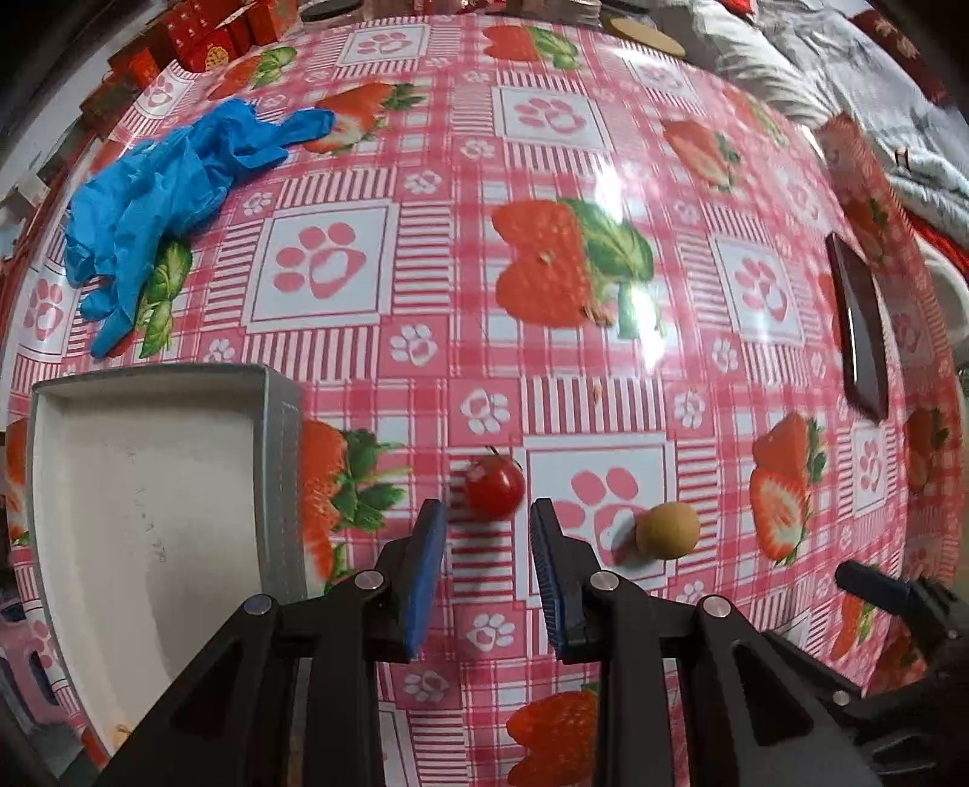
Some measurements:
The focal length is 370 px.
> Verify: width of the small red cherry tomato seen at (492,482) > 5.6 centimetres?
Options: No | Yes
No
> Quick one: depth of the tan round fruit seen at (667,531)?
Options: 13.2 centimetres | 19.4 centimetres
13.2 centimetres
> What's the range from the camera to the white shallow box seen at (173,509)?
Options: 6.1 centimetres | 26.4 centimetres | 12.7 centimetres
12.7 centimetres
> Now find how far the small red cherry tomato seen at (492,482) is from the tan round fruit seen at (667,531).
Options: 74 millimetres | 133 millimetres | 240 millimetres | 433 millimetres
74 millimetres
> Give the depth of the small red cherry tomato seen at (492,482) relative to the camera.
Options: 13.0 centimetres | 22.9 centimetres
13.0 centimetres
